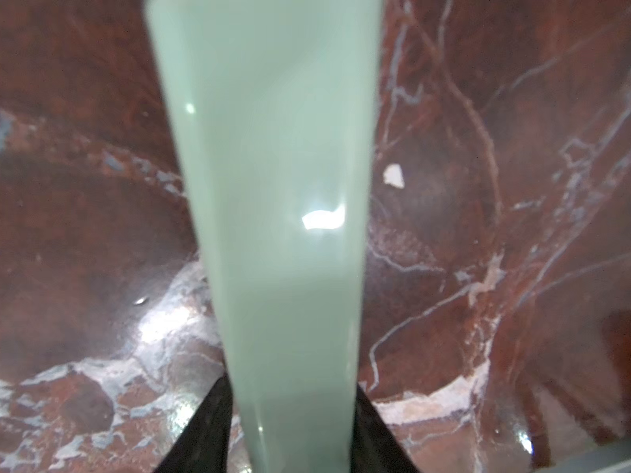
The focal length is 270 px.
Work out how much farther the point at (565, 445) lies from the camera than the point at (487, 255) does. (Unit: centimeters) Leave out the unit.
5.6
which one is more distant the point at (45, 95) or the point at (91, 412)
point at (91, 412)
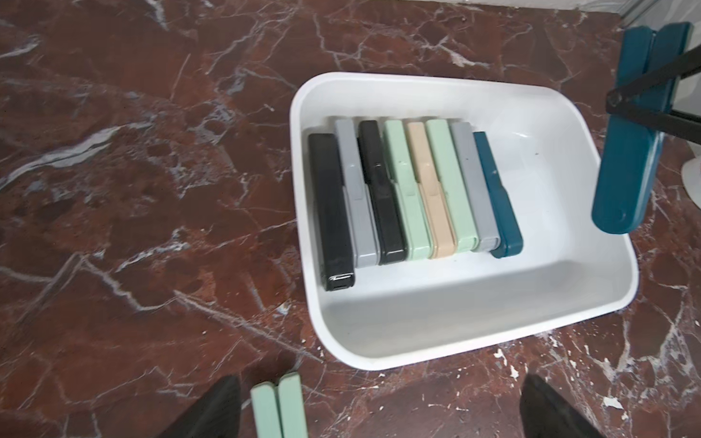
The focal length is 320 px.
Work out how much farther the point at (208, 352) lies from the camera than the dark teal pliers @ (629, 143) does. (Unit: centimeters) Leave out the unit.
6.6
which one is more distant the point at (629, 20) or the point at (662, 33)
point at (629, 20)
